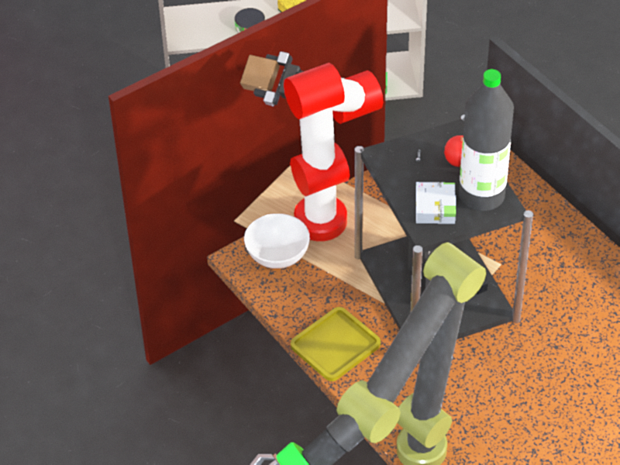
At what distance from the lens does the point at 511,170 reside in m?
3.790

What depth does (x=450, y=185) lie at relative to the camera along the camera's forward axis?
3.282 meters

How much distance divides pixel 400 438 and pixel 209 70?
98.2 centimetres

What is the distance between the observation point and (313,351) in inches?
136.36

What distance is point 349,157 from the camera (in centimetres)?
431.4

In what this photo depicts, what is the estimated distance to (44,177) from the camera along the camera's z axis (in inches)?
188.61

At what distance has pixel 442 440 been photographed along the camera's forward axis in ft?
10.752

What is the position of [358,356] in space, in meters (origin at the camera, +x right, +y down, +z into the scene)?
(0.097, 0.248, 3.442)

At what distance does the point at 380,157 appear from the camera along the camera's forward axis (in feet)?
11.072

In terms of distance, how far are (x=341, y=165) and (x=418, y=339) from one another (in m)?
0.720

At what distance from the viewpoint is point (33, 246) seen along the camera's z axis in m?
4.622

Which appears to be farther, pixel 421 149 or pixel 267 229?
pixel 267 229

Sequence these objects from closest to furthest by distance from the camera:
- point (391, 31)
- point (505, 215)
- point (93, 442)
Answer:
point (505, 215) → point (93, 442) → point (391, 31)

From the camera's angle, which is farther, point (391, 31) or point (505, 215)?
point (391, 31)

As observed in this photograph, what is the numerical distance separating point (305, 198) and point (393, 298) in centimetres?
28.8

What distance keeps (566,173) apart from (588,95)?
49.14 inches

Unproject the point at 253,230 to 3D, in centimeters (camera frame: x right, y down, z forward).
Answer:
(-11.8, -0.4, 363.5)
